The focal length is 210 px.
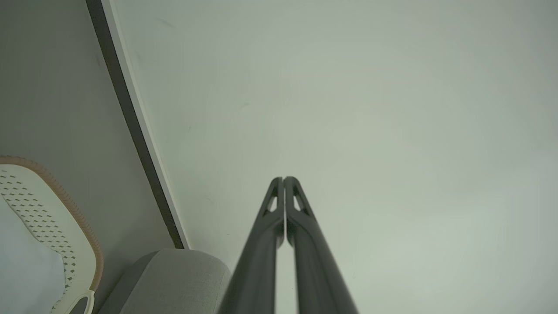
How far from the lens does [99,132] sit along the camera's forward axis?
56.1 cm

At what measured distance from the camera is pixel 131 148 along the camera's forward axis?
0.686m

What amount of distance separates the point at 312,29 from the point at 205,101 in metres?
0.353

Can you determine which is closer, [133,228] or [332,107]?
[332,107]

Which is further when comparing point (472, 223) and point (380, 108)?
point (472, 223)

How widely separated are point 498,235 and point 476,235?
0.096 meters

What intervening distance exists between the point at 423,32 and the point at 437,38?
42 millimetres

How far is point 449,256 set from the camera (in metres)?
0.935

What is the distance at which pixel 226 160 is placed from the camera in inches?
28.50

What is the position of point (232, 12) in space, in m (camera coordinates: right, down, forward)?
(-0.114, -0.375, 0.510)

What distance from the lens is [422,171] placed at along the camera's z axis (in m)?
0.715

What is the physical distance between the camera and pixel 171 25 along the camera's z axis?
52.7 cm

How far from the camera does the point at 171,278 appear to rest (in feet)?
1.939

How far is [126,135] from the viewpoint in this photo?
65.9cm

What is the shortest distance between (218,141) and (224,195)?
8.82 inches

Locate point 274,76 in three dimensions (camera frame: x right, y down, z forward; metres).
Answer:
(-0.013, -0.247, 0.583)

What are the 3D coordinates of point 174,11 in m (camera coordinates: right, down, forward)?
(-0.260, -0.384, 0.511)

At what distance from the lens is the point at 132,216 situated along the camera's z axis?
2.266 feet

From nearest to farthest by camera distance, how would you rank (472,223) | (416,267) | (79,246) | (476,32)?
(79,246), (476,32), (472,223), (416,267)

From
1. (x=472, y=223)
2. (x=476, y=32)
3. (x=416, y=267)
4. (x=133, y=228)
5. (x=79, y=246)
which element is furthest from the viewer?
(x=416, y=267)

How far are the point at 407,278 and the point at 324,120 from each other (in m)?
0.943

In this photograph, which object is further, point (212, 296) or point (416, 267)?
point (416, 267)

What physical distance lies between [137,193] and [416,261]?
1.194m
